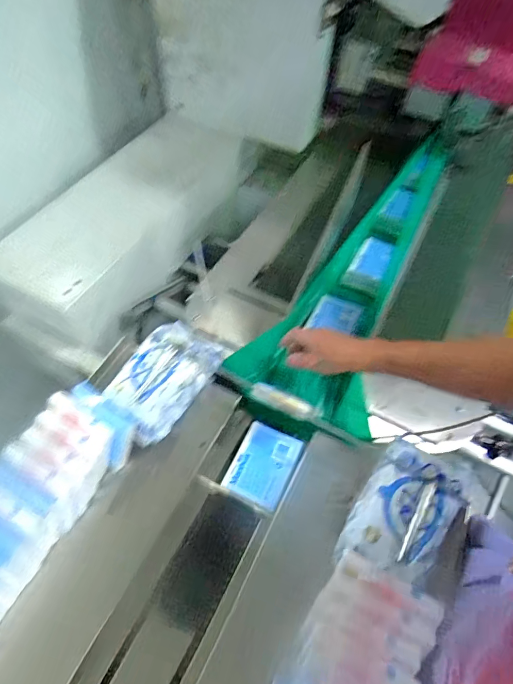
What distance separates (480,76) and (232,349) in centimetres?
98.6

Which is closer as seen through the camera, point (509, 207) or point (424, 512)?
point (424, 512)

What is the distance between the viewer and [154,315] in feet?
3.679

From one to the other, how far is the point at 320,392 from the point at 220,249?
63.5 cm

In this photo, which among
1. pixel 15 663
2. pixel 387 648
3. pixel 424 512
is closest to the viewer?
pixel 387 648

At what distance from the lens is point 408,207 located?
40.60 inches

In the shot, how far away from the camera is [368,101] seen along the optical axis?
1.157 metres

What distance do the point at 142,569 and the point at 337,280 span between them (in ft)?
2.150

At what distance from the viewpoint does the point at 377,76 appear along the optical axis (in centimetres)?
106.2

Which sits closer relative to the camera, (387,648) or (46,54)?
(387,648)

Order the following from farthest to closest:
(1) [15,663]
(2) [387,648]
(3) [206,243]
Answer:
(3) [206,243], (1) [15,663], (2) [387,648]

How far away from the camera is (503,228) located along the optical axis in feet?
4.204

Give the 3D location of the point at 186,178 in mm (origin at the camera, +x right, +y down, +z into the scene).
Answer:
(-278, -641, 1556)

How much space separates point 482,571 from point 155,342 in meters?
0.536

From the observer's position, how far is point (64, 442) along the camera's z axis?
545mm

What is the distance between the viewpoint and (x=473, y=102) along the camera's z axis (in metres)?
0.908

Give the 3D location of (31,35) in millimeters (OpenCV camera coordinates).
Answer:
(-656, -890, 1158)

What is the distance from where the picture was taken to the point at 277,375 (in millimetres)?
723

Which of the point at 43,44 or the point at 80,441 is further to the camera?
the point at 43,44

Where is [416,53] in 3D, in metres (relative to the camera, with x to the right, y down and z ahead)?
(0.408, -0.736, 1.033)

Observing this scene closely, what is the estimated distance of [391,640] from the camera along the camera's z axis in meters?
0.411

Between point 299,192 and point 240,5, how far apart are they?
0.475m

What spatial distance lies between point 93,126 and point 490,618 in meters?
1.628
